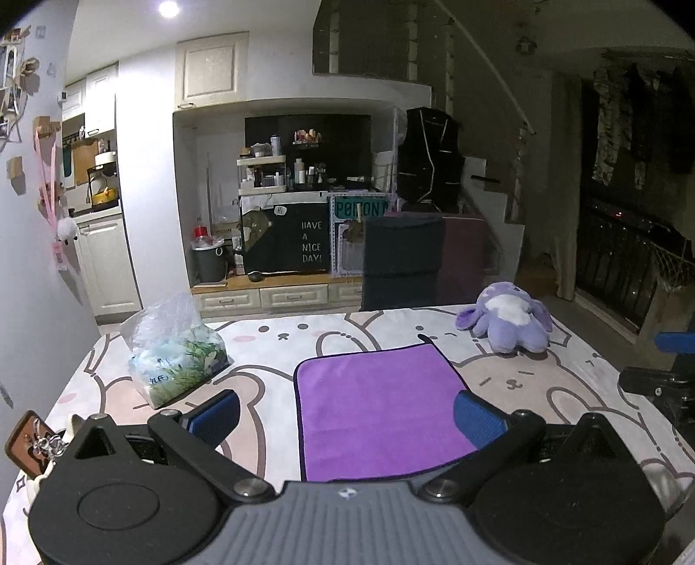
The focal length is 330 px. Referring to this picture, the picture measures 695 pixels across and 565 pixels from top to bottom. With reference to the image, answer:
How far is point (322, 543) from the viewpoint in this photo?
0.148ft

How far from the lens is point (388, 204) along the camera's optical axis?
7.101ft

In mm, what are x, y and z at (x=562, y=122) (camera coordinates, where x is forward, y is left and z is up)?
(2181, -2077, 1876)

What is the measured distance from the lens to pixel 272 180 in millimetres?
2040

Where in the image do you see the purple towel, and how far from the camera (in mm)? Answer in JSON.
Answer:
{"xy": [378, 409], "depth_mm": 499}

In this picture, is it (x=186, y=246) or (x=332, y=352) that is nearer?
(x=332, y=352)

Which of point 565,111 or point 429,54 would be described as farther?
point 565,111

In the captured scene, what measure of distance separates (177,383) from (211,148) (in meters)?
2.261

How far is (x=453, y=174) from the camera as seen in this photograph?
2.012 metres

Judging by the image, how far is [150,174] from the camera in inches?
67.09

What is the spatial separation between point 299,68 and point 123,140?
1.249 metres

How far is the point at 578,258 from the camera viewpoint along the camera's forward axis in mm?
2603

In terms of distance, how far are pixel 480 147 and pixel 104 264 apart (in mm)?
2944

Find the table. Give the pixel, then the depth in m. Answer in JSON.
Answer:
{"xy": [269, 374], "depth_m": 0.579}

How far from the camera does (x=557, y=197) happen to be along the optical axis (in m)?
2.547

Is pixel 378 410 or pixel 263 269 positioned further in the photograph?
pixel 263 269

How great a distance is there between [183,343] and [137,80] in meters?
2.094

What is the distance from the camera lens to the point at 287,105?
1.855 m

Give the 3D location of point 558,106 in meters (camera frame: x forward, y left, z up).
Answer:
(2.115, -2.032, 2.019)
